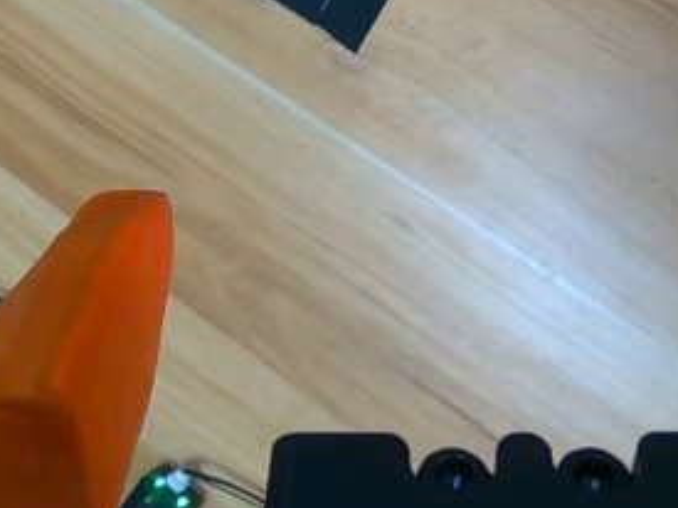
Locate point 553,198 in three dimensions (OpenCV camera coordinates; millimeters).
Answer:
(74, -19, 327)

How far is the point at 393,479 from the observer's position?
0.265ft

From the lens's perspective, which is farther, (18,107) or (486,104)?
(18,107)

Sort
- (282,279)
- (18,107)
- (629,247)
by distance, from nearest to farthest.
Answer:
(629,247), (282,279), (18,107)

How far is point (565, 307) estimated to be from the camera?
33.1 cm

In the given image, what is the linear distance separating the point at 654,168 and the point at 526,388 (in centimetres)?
8.9

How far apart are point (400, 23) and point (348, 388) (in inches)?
5.32

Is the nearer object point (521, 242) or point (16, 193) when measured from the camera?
point (521, 242)

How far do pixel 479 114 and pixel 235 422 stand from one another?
15.3 cm

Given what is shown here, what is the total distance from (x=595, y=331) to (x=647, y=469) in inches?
10.07

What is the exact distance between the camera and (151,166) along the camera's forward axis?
1.259 feet

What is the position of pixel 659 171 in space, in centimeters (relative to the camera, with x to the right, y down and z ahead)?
(10.6, -2.7, 31.2)

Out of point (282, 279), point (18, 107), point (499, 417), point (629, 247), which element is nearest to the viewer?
point (629, 247)

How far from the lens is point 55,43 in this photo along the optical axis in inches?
15.46

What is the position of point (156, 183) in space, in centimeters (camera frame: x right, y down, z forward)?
(-7.1, -2.8, 38.4)

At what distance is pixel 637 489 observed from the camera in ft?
0.26

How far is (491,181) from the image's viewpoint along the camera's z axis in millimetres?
334

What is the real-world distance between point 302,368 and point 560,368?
9.8cm

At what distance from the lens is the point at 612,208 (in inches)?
12.59

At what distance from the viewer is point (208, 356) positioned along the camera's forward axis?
386 mm

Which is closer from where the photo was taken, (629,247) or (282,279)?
(629,247)

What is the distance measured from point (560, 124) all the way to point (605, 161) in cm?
2.0

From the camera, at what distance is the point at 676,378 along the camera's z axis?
1.050 feet
